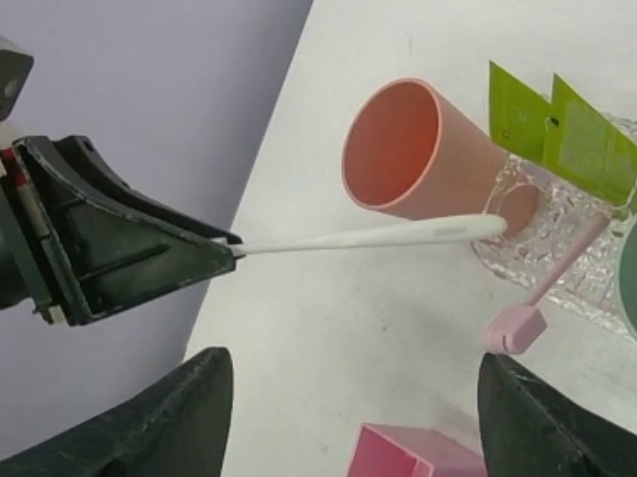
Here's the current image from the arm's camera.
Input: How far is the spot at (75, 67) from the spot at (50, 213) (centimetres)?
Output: Around 42.3 centimetres.
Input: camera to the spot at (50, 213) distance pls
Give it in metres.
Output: I'd say 0.355 metres.
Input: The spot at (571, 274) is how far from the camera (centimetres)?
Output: Roughly 44.9 centimetres.
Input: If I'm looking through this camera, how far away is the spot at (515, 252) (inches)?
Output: Depth: 19.2 inches.
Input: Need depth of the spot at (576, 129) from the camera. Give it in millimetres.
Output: 317 millimetres or so.
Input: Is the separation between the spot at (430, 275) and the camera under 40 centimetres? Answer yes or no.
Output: no
